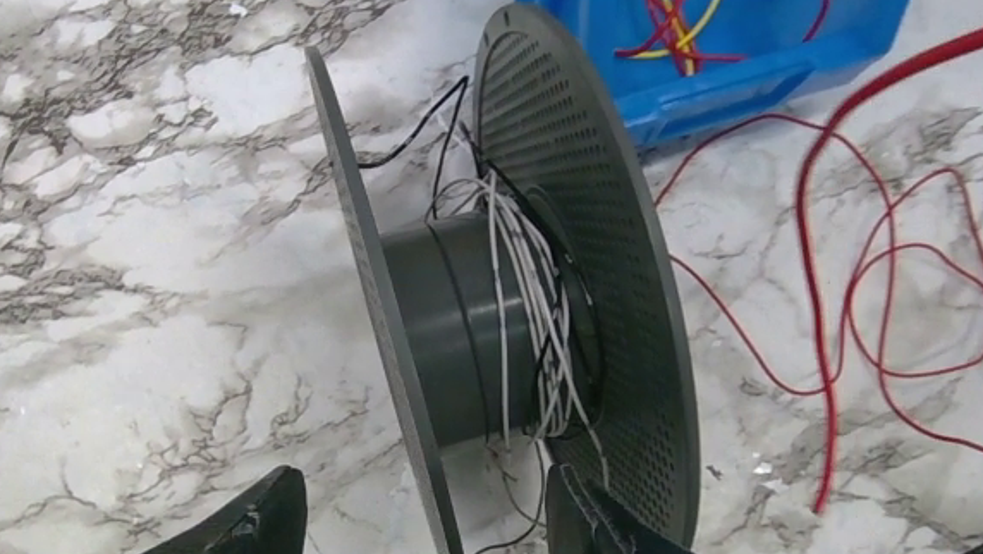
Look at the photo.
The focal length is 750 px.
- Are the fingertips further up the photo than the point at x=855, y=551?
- Yes.
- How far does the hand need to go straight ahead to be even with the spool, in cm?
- 10.7 cm ahead.
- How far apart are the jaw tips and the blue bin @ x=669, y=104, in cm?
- My estimate: 24.5 cm.
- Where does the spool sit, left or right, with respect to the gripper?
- Should be right.
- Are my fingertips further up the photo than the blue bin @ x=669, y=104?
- No.
